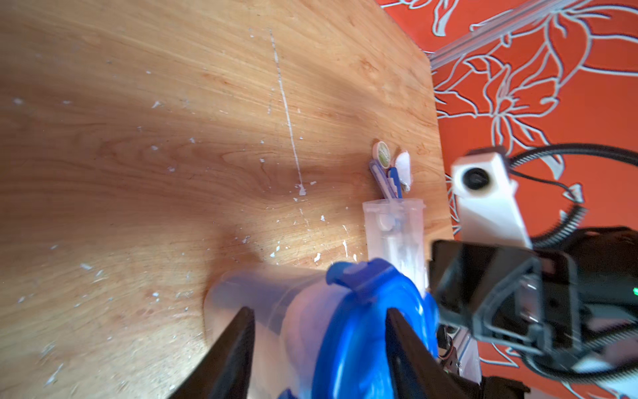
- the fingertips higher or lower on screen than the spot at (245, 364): higher
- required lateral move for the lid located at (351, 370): right
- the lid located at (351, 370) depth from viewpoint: 8.2 cm
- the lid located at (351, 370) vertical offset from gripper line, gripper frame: down: 0.4 cm
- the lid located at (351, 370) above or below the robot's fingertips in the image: below
